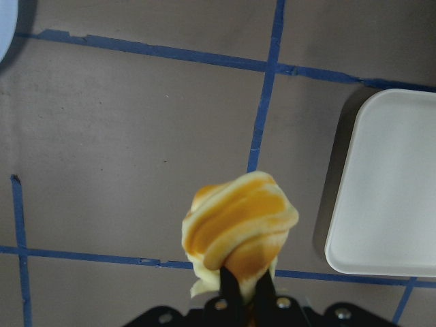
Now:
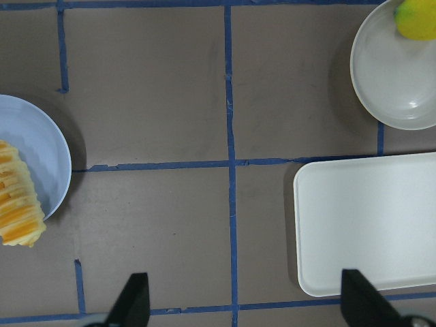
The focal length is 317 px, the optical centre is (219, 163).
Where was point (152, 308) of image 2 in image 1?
[121, 254]
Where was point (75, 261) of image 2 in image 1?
[13, 177]
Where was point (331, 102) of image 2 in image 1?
out of view
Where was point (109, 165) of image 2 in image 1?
[72, 34]
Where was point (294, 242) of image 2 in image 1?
[332, 199]
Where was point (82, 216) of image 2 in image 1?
[24, 112]
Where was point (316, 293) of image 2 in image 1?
[343, 268]
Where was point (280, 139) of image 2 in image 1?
[355, 43]
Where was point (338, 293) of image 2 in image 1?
[371, 272]
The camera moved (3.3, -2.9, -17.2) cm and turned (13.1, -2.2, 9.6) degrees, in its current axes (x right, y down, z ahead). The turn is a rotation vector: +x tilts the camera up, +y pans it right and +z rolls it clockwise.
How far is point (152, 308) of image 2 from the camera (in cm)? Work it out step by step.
Same point in image 1: (121, 254)
Lens distortion: small
Corrected for the turn = (121, 254) rotated by (-13.1, 2.2, -9.6) degrees = (149, 354)
Parallax in y = 354 - 308 = 46 px
Pixels from centre = 354 - 163 = 191 px
Depth = (focal length * move down - pixels from centre * move ahead) / parallax = (317 * (-2.9) - 191 * (-17.2)) / 46 = (-919.3 - (-3285.2)) / 46 = 2365.9 / 46 = 51.4 cm
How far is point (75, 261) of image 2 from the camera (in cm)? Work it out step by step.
Same point in image 1: (13, 177)
Lens distortion: small
Corrected for the turn = (13, 177) rotated by (-13.1, 2.2, -9.6) degrees = (32, 285)
Parallax in x = 32 - 75 = -43 px
Pixels from centre = 32 - 219 = -187 px
Depth = (focal length * move right - pixels from centre * move ahead) / parallax = (317 * 3.3 - (-187) * (-17.2)) / (-43) = (1046.1 - 3216.4) / (-43) = -2170.3 / (-43) = 50.5 cm
